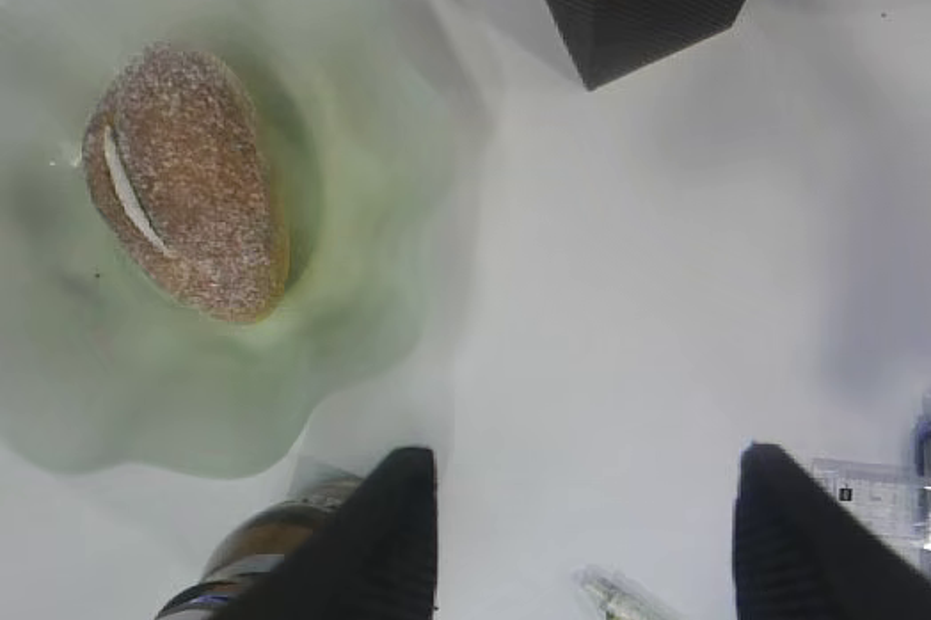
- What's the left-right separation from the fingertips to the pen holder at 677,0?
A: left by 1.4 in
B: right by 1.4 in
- B
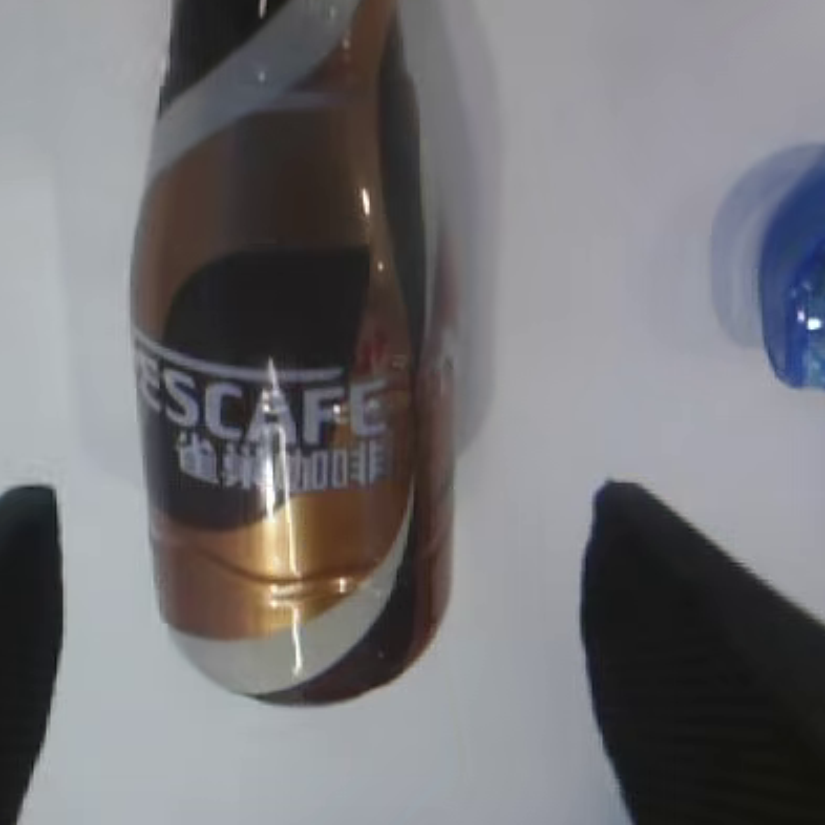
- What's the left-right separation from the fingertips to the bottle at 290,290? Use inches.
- left by 0.2 in
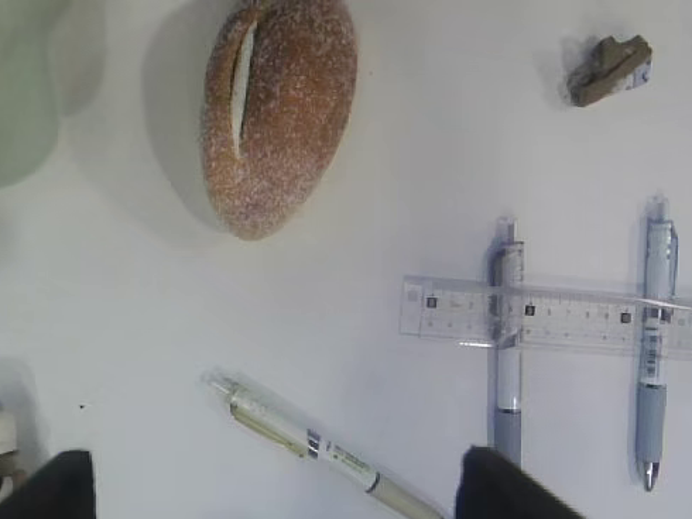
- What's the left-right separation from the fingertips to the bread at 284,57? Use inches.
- right by 0.2 in
